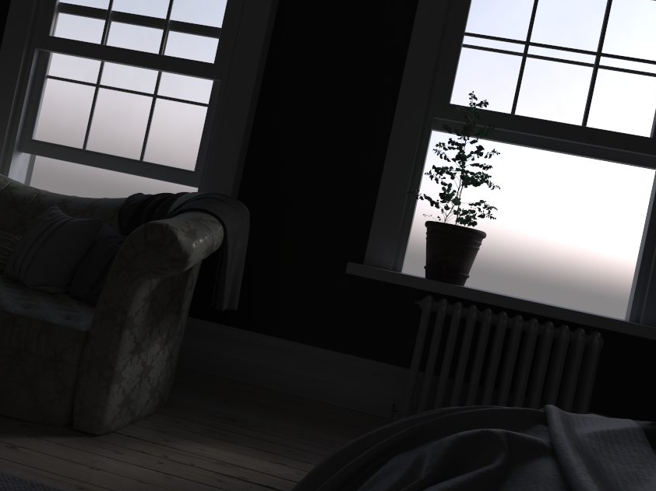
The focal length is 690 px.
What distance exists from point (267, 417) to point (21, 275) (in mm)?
1493

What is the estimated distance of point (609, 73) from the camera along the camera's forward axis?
13.5ft

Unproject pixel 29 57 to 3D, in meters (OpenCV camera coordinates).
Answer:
(-2.06, -1.30, 4.78)

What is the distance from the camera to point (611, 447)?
4.67ft

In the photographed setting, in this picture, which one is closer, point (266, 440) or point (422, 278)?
point (266, 440)

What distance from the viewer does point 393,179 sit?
4.27 meters

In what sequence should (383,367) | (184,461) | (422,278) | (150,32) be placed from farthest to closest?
(150,32) > (383,367) > (422,278) > (184,461)

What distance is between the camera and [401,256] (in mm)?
4276

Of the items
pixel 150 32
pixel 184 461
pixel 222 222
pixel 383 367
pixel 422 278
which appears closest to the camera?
pixel 184 461

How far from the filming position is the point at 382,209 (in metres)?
4.28

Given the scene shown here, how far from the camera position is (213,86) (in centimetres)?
460

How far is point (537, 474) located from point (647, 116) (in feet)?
11.1

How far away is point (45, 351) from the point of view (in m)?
2.99

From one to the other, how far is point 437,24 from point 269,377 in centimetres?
247

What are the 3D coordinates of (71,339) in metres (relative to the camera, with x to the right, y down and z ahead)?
(-1.09, 0.40, 2.96)

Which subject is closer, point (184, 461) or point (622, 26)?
point (184, 461)

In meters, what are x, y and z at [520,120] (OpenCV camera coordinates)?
(1.17, -0.76, 4.17)

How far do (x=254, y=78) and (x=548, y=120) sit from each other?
186 cm

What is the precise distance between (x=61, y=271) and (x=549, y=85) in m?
3.01

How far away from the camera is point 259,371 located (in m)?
4.49

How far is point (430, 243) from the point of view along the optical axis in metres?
4.10

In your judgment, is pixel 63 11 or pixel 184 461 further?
pixel 63 11

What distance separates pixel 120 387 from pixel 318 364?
5.50 ft
